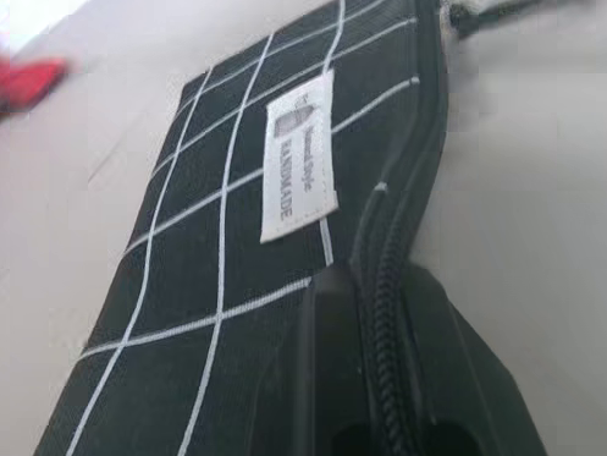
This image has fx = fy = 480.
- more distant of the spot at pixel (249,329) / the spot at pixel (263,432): The spot at pixel (249,329)
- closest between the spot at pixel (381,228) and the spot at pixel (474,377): The spot at pixel (474,377)
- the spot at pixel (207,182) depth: 172 mm
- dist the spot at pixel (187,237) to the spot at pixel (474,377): 114 mm
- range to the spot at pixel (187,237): 157 mm
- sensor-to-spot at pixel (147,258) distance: 169 mm
